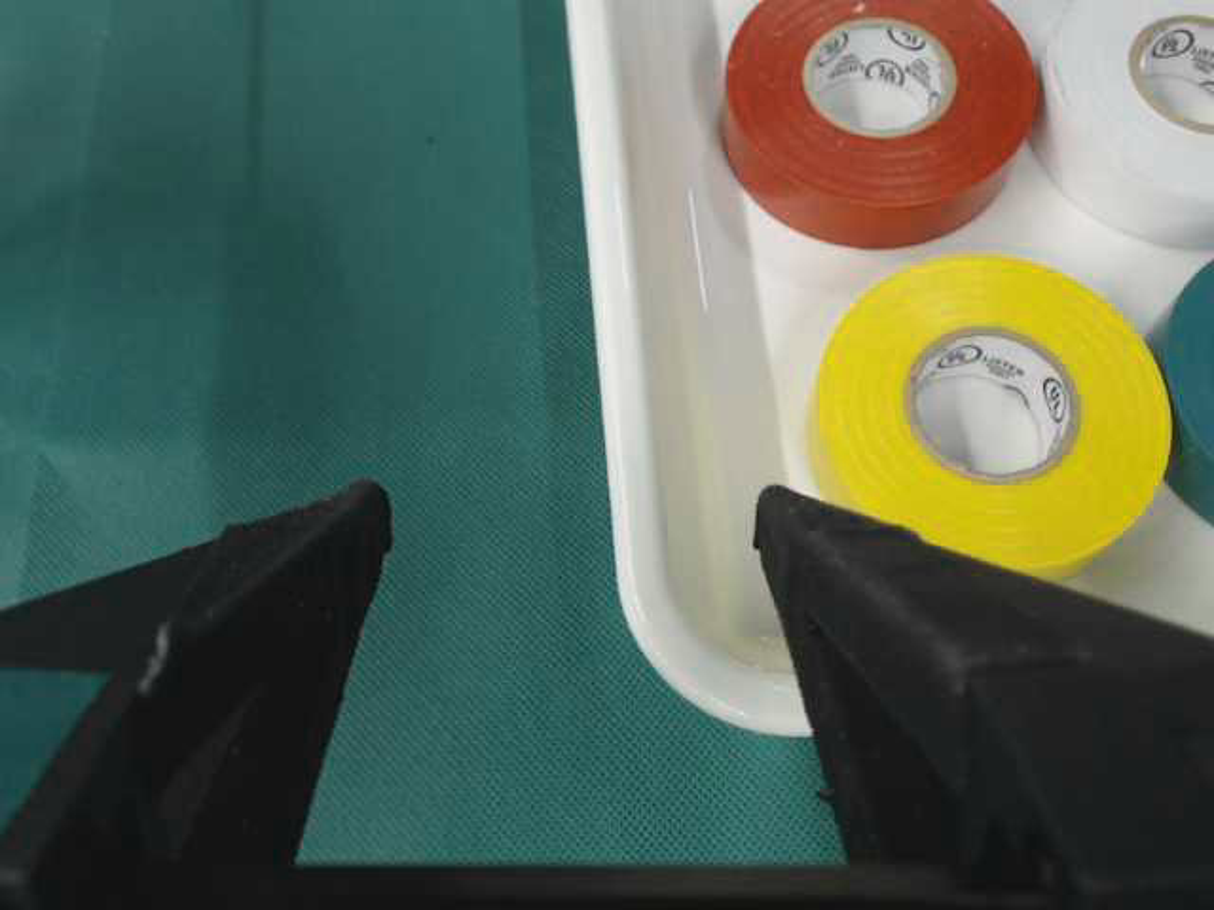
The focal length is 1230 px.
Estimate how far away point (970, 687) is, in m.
0.09
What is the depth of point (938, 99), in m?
0.31
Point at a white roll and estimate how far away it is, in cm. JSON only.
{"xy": [1123, 143], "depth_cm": 29.2}
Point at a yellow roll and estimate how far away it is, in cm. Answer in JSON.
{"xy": [1000, 321], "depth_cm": 27.4}
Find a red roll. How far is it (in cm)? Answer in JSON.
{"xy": [848, 181], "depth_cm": 29.1}
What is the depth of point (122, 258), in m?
0.31
